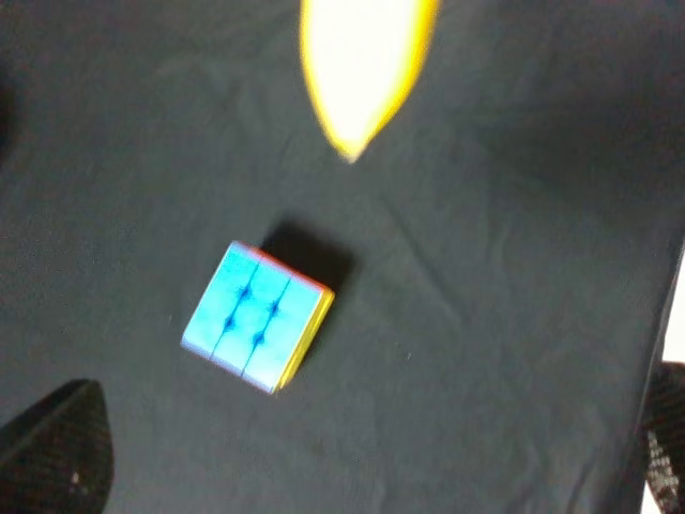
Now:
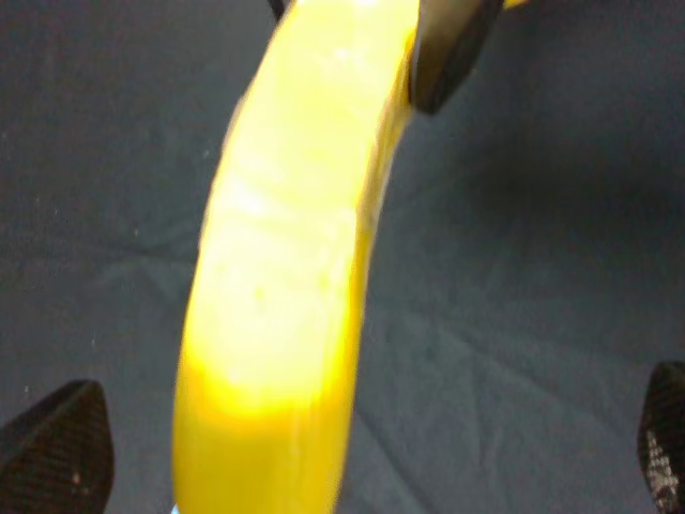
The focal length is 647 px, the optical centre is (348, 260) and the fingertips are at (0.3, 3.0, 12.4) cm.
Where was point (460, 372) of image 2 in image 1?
[478, 173]
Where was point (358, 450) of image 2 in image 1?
[383, 233]
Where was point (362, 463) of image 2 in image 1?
[385, 246]
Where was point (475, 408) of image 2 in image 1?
[488, 206]
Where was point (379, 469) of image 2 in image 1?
[399, 252]
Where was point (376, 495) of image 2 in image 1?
[395, 272]
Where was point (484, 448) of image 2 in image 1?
[492, 239]
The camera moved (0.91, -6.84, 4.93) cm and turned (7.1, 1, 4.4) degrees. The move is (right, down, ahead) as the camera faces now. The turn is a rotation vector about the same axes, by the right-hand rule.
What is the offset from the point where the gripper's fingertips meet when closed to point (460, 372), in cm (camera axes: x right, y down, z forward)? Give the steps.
Same point in image 1: (478, 173)
Lens distortion: small
Without the rotation = (478, 173) rotated by (-7.1, -1, -4.4) degrees = (461, 245)
Parallax in y = 245 - 372 = -127 px
Pixels from centre = 245 - 260 = -15 px
Depth = (focal length * move down - pixels from centre * move ahead) / parallax = (647 * (-6.84) - (-15) * 4.93) / (-127) = (-4425.48 - (-73.95)) / (-127) = -4351.53 / (-127) = 34.3 cm
Right of the camera = (x - centre x) * depth / focal length = (460 - 348) * 34.3 / 647 = 5.9 cm
Down from the camera = (y - centre y) * depth / focal length = (372 - 260) * 34.3 / 647 = 5.9 cm
Offset = (right, down, depth) - fingertips = (5.9, 5.9, 34.3) - (0.3, 3.0, 12.4) = (5.6, 2.9, 21.9) cm
Would the fingertips close on that exact spot? no
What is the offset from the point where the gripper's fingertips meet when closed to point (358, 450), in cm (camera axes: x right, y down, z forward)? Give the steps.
Same point in image 1: (383, 233)
Lens distortion: small
Without the rotation = (383, 233) rotated by (-7.1, -1, -4.4) degrees = (373, 311)
Parallax in y = 311 - 450 = -139 px
Pixels from centre = 311 - 260 = 51 px
Depth = (focal length * move down - pixels from centre * move ahead) / parallax = (647 * (-6.84) - 51 * 4.93) / (-139) = (-4425.48 - 251.43) / (-139) = -4676.91 / (-139) = 33.6 cm
Right of the camera = (x - centre x) * depth / focal length = (358 - 348) * 33.6 / 647 = 0.5 cm
Down from the camera = (y - centre y) * depth / focal length = (450 - 260) * 33.6 / 647 = 9.9 cm
Offset = (right, down, depth) - fingertips = (0.5, 9.9, 33.6) - (0.3, 3.0, 12.4) = (0.2, 6.9, 21.2) cm
Would the fingertips close on that exact spot? no
